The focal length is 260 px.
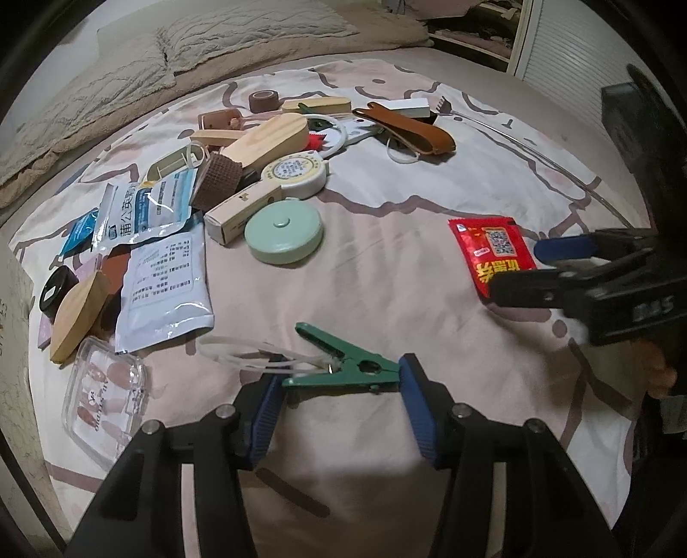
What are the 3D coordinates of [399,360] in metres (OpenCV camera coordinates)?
(0.027, 0.031, 0.114)

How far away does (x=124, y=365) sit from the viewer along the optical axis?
0.106 metres

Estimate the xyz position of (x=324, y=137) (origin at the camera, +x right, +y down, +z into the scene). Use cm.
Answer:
(-1.5, -14.7, 21.9)

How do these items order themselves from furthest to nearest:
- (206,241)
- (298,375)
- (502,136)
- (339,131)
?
1. (502,136)
2. (339,131)
3. (206,241)
4. (298,375)

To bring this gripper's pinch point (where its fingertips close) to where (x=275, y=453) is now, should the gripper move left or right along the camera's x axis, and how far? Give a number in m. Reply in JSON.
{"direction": "left", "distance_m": 0.029}

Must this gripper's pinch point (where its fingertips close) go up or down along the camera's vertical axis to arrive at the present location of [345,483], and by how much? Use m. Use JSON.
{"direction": "down", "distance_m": 0.049}

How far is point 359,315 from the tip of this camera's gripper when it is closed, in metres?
0.025

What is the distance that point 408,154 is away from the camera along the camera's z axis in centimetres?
22.0

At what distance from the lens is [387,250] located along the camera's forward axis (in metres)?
0.157

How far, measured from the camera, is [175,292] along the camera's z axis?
0.131m

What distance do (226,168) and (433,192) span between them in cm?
15.7

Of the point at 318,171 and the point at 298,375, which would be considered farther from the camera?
the point at 318,171

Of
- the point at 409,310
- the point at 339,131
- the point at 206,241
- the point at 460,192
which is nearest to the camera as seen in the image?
the point at 409,310

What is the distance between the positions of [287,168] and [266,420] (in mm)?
176

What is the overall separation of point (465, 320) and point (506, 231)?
78 millimetres

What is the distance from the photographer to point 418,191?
0.190m

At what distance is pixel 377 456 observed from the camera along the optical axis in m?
0.099

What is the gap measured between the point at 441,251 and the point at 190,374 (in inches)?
6.42

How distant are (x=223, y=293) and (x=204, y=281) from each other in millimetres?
15

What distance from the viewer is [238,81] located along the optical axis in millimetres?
287

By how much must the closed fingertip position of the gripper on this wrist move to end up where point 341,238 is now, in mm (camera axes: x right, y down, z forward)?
(1, -68, 31)

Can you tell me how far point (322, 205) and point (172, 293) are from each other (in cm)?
11.4

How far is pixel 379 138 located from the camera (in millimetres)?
236

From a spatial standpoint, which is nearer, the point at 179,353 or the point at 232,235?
the point at 179,353

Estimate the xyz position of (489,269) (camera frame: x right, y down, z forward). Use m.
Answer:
(0.091, -0.014, 0.141)

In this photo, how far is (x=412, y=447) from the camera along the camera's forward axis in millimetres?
101

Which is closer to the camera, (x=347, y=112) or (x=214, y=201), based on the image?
(x=214, y=201)
